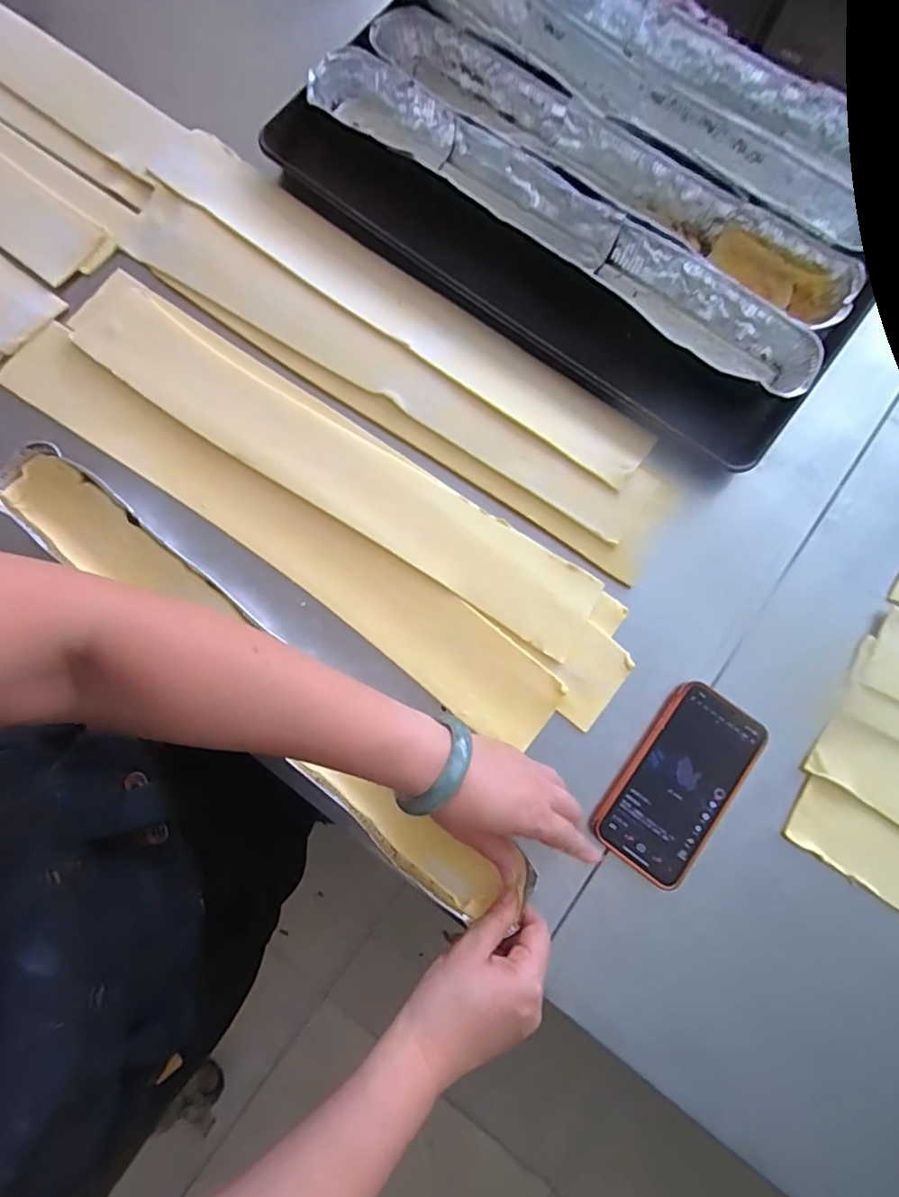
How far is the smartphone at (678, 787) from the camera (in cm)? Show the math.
Opposite edges: (730, 702), (624, 863)
Real size across the view: about 16.3 cm
Size in the image = sqrt((730 - 624)^2 + (863 - 702)^2) = 193 px
Focal length: about 540 px
Distance = focal length * real size / size in the image = 540 * 16.3 / 193 = 45.6 cm
